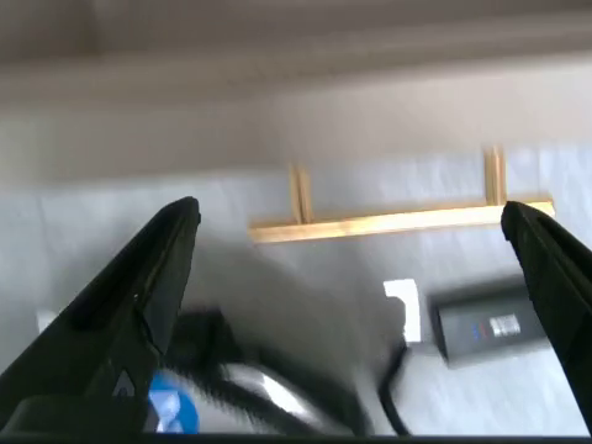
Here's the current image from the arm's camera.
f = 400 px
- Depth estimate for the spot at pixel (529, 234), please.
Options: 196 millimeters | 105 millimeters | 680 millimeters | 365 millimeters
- 105 millimeters
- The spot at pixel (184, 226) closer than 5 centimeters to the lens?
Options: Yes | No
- No
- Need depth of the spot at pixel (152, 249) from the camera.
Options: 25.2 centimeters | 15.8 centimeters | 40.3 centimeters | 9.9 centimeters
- 9.9 centimeters
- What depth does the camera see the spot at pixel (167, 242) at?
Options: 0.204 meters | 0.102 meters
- 0.102 meters
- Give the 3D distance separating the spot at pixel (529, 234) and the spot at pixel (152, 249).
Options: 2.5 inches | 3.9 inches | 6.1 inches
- 3.9 inches
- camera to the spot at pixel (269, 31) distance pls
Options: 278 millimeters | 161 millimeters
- 278 millimeters
